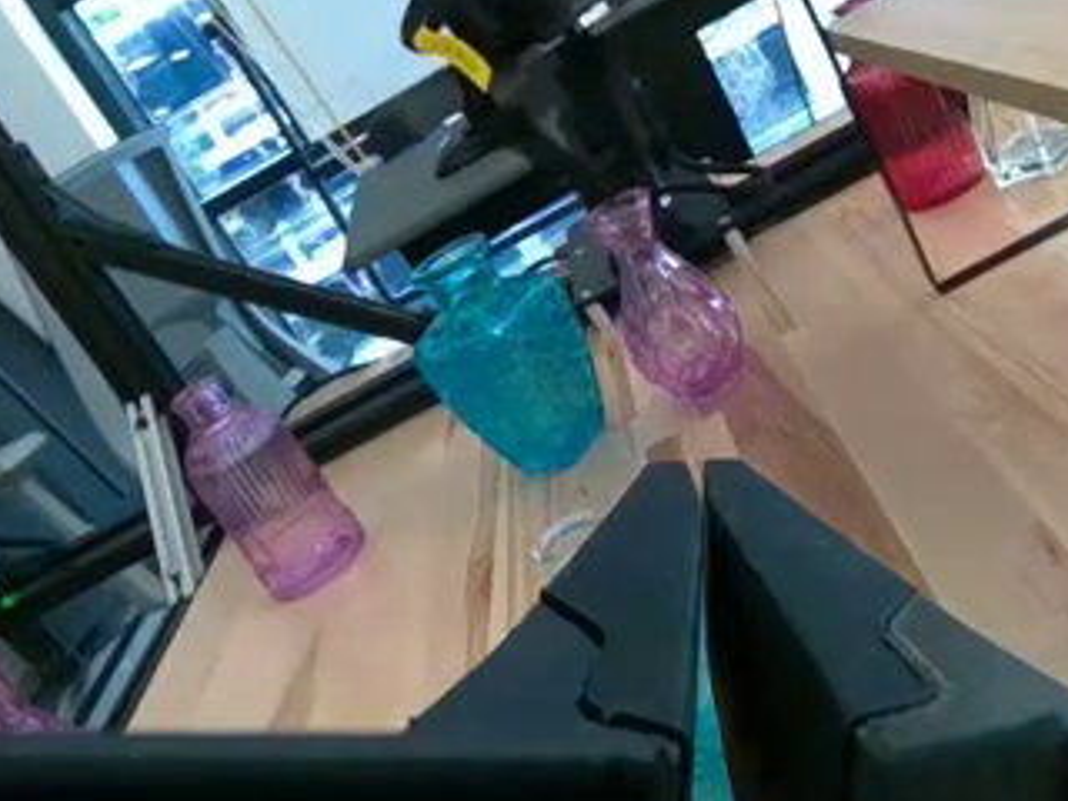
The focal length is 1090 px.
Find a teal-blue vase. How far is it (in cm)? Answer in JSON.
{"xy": [502, 348], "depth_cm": 55.7}
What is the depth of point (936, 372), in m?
0.481
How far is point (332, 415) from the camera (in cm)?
83.4
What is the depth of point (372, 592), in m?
0.574
